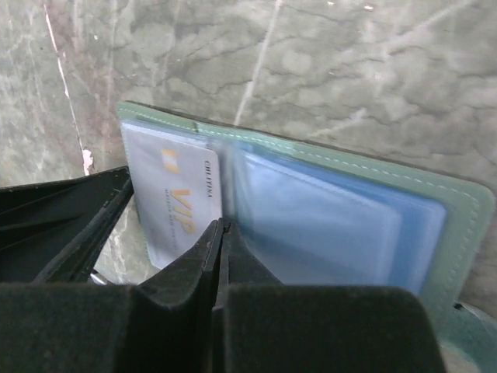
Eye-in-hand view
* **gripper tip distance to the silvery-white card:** 3.6 centimetres
